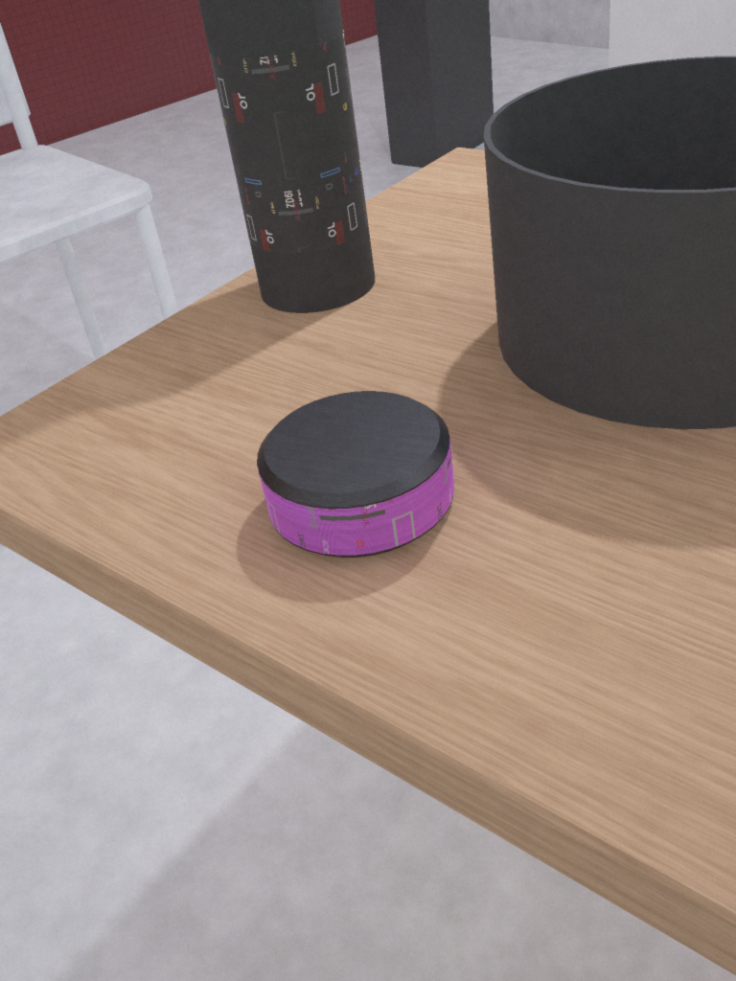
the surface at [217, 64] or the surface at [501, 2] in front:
The surface at [217, 64]
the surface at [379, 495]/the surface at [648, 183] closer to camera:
The surface at [379, 495]
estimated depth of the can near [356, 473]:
38.3 cm
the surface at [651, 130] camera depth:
54.0 cm
